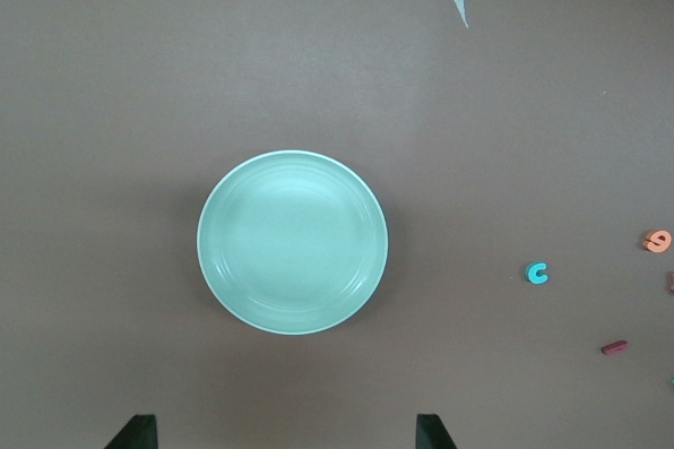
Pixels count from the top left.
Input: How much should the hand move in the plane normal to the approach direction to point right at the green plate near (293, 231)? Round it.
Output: Go 1 cm left and 6 cm up.
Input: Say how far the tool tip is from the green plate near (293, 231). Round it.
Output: My estimate: 32 cm.
